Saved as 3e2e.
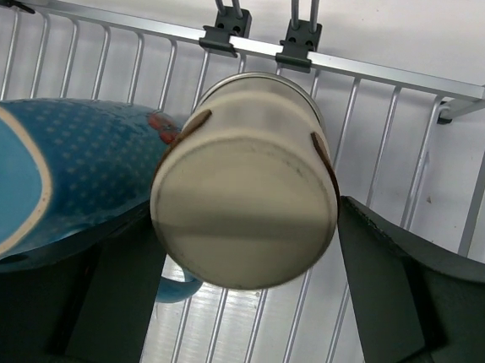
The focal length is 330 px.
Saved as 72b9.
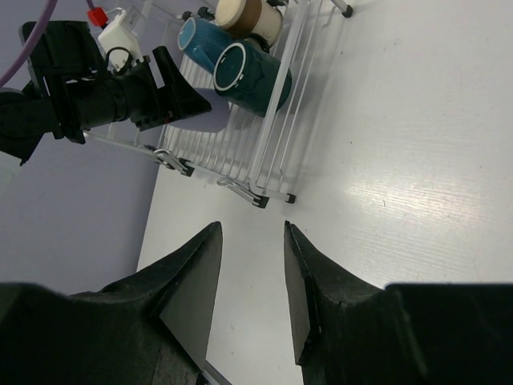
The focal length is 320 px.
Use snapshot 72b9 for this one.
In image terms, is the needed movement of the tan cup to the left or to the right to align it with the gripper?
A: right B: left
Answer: A: right
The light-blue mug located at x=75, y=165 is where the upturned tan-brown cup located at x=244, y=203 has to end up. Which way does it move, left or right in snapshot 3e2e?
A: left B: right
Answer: A: left
